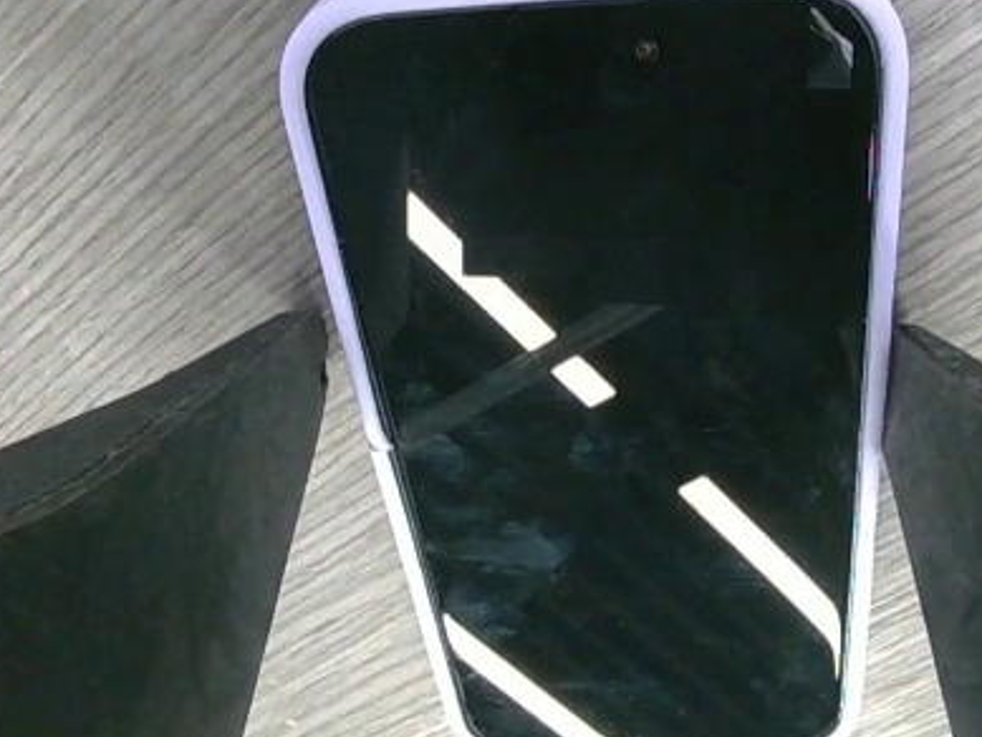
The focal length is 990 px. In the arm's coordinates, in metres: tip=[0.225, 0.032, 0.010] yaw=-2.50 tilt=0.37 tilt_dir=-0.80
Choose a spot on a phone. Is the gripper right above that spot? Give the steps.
Phone: pixel (597, 357)
Where the gripper would land: (593, 347)
Gap right in the image ≈ 0.001 m
Gap up in the image ≈ 0.004 m
Image right, in the arm's axes = (cos(yaw), sin(yaw)) = (cos(-2.50), sin(-2.50)) = (-0.801, -0.598)
Image up, in the arm's axes = (-sin(yaw), cos(yaw)) = (0.598, -0.801)
Move = gap right × image right + gap up × image up = 0.001 × (-0.801, -0.598) + 0.004 × (0.598, -0.801) = (0.002, -0.004) m
New position = tip + move = (0.225, 0.032) + (0.002, -0.004) = (0.227, 0.028) m
Length of the move = √(0.002² + (-0.004)²) = 0.004 m
Lined up (within 0.02 m)? 0.004 < 0.02, so yes
